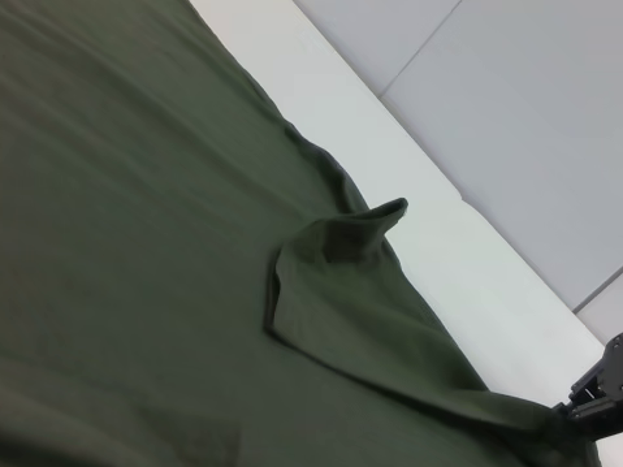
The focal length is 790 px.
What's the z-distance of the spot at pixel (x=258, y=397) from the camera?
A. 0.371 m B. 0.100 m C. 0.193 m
A
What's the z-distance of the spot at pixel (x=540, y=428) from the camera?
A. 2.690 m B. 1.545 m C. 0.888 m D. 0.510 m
D
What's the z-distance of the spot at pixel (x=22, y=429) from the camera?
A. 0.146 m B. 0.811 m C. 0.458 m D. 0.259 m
D
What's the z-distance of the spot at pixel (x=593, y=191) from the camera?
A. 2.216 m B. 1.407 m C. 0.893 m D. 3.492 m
C
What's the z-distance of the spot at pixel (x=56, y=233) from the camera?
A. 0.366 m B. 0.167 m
A
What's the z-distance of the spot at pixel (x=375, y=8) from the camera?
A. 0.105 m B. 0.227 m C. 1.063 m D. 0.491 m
C
